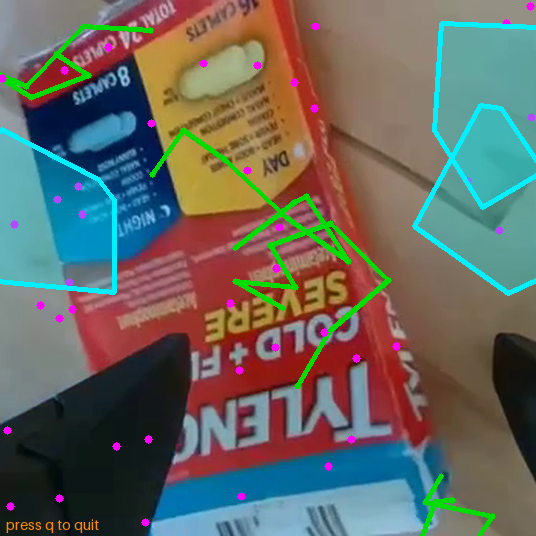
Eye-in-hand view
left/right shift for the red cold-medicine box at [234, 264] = 3 cm to the left.
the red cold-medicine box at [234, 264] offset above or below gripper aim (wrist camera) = 2 cm up.
